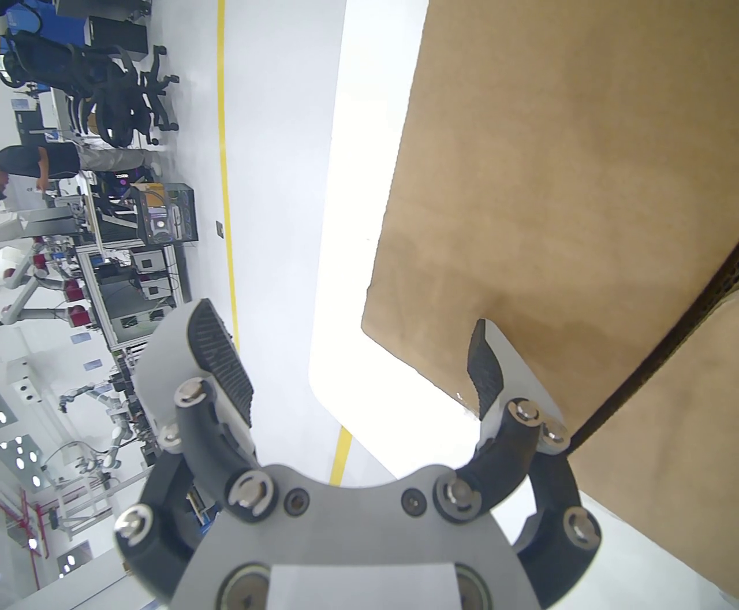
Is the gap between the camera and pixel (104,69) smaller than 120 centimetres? no
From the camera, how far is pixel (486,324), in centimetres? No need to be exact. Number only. 12
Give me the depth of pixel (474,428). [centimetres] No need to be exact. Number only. 33
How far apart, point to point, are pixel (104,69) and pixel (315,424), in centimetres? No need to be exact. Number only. 290
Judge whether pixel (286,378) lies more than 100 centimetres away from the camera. yes
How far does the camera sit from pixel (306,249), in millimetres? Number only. 1435
